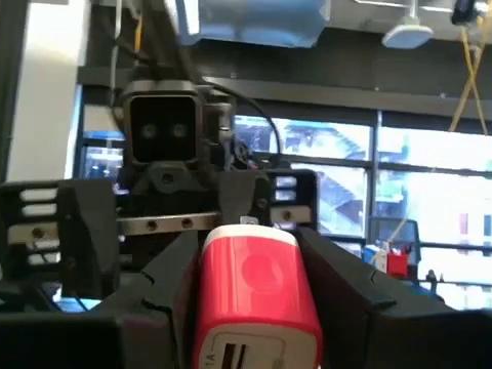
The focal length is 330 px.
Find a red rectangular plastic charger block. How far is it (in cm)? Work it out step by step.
Location: (258, 331)
Opposite edges: (200, 296), (312, 296)
Size in the image = 312 - 200 = 112 px
Real size ≈ 2.7 cm
Distance from the camera = focal length * real size / size in the image = 330 * 2.7 / 112 = 8.0 cm
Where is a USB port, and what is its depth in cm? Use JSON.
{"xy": [236, 350], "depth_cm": 7.4}
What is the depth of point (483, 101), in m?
3.40
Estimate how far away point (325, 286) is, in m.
0.08
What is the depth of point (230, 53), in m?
3.32
